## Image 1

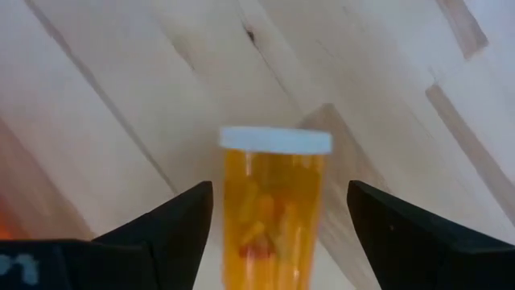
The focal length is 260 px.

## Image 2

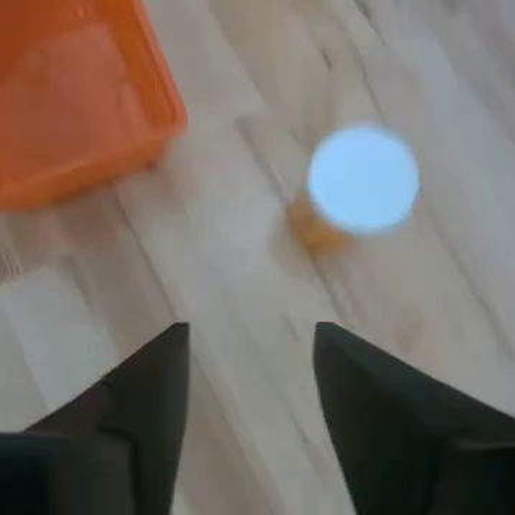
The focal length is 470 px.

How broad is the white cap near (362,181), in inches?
1.7 in
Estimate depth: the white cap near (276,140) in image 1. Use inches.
4.9 in
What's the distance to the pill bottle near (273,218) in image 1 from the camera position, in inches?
4.8 in
